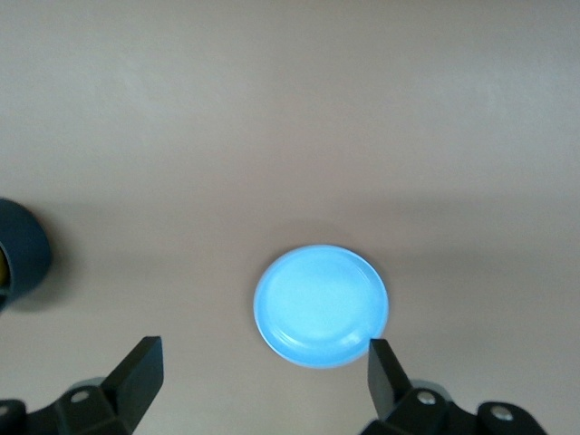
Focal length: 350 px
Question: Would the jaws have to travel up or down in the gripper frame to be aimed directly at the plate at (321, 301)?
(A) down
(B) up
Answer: (A) down

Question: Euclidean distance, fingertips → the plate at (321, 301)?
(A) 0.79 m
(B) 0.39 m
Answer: (B) 0.39 m

